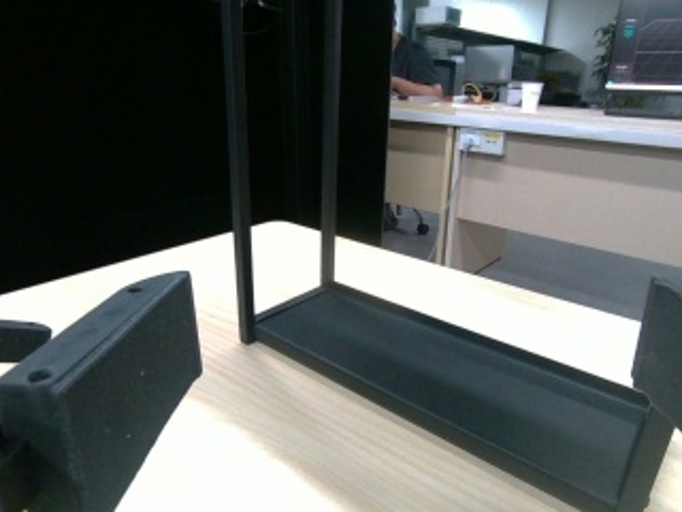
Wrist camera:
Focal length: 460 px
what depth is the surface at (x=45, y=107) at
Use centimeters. Roughly 101.9 cm
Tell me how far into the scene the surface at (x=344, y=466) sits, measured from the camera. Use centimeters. Roughly 21.4 cm
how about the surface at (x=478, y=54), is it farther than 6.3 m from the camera No
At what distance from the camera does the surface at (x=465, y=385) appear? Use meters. Roughly 0.248 m
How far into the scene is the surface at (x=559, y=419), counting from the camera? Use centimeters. Roughly 22.3 cm
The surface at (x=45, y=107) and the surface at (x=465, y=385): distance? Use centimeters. Roughly 110.5 cm
